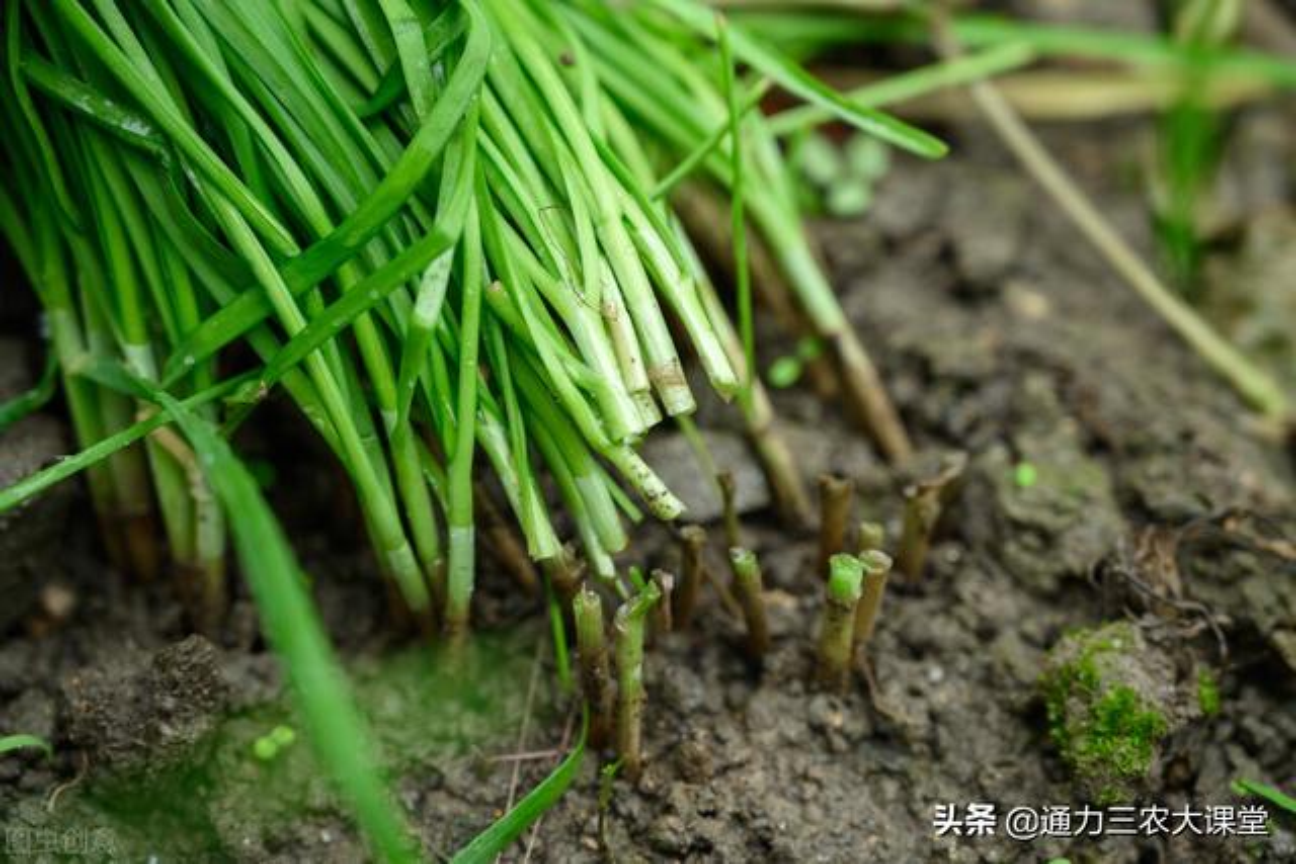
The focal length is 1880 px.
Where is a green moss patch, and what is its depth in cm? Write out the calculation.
Pixel: (1102, 711)
Edge pixels: (1088, 632), (1118, 798)
Size in pixels = √((1118 - 1088)² + (798 - 632)²) = 169 px
Actual size ≈ 3.0 cm
Depth = focal length · actual size / size in pixels = 1880 · 3.0 / 169 = 33.4 cm
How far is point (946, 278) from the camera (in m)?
0.43
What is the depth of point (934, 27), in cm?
44.2
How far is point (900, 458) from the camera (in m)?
0.39
